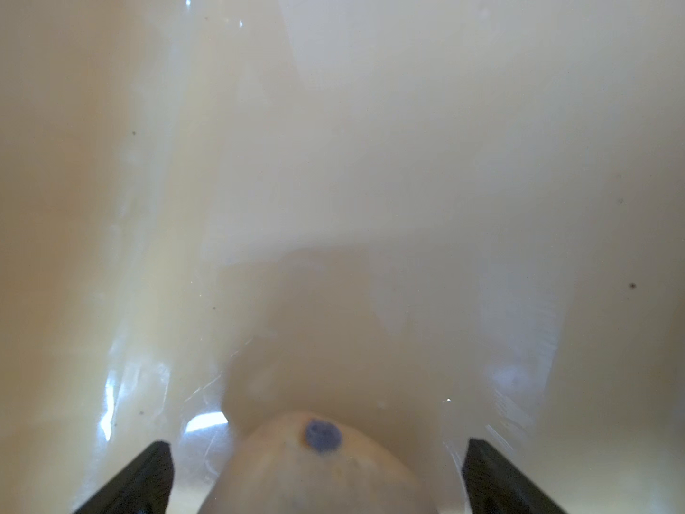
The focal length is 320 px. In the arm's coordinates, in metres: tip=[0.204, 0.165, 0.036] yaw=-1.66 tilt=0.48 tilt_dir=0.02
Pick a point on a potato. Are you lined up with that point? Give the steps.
Potato: pixel (311, 508)
Where the gripper would land: (320, 465)
Error right in the image ≈ 0.000 m
Error up in the image ≈ 0.001 m
Image right, in the arm's axes = (cos(yaw), sin(yaw)) = (cos(-1.66), sin(-1.66)) = (-0.089, -0.996)
Image up, in the arm's axes = (-sin(yaw), cos(yaw)) = (0.996, -0.089)
Move = error right * image right + error up * image up = 0.000 * (-0.089, -0.996) + 0.001 * (0.996, -0.089) = (0.001, 0.000) m
Goal = tip + move = (0.204, 0.165) + (0.001, 0.000) = (0.205, 0.165) m
Distance to move = sqrt(0.001^2 + 0.000^2) = 0.001 m
Lined up (within 0.02 m)? 0.001 < 0.02, so yes
